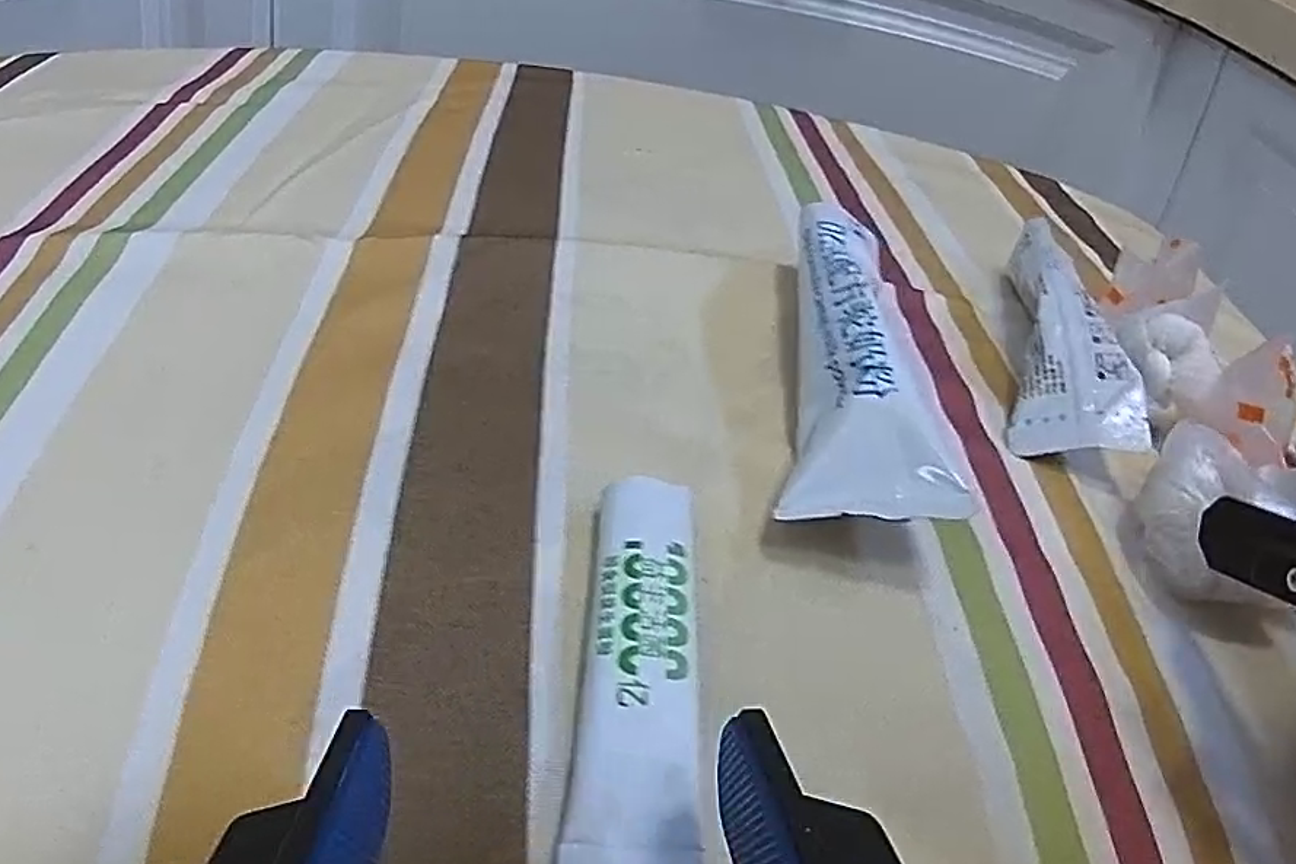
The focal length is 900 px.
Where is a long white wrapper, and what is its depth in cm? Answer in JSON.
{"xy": [630, 810], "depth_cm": 14.2}
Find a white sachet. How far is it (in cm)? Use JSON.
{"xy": [1076, 383], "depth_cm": 22.8}
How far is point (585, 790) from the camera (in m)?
0.145
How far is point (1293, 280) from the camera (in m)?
0.540
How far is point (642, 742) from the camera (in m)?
0.150
